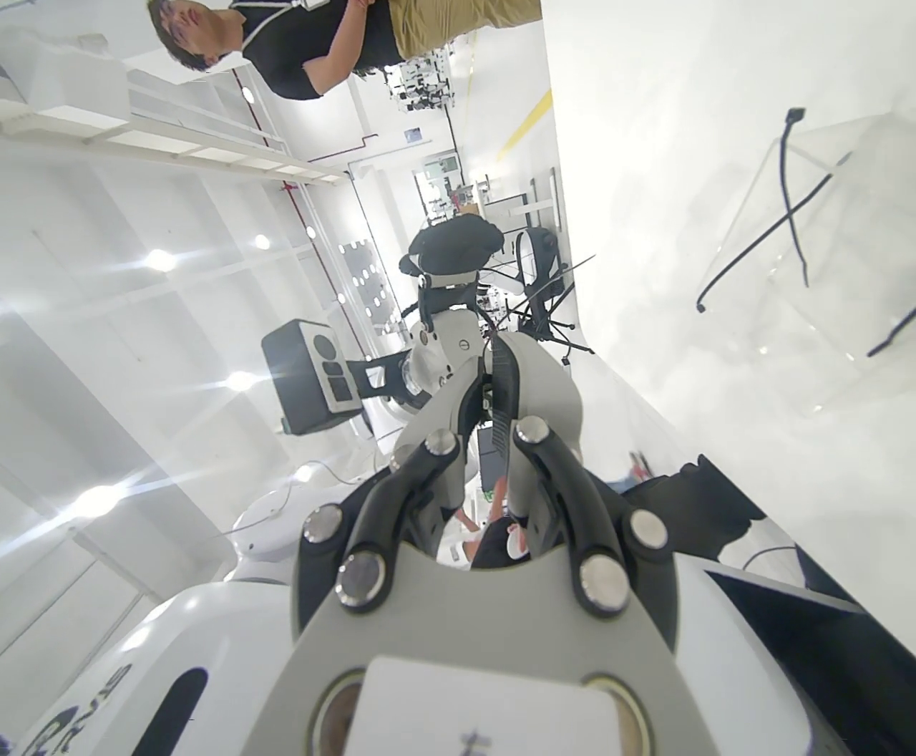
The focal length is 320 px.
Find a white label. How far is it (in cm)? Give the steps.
Location: (415, 707)
Opposite edges: (358, 706), (615, 706)
Span in the image = 615 − 358 = 257 px
Real span ≈ 3.7 cm
Depth = focal length × real span ÷ span in the image = 320 × 3.7 ÷ 257 = 4.6 cm
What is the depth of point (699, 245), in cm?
24.3
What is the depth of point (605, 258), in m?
0.41
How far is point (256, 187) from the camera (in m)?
5.44
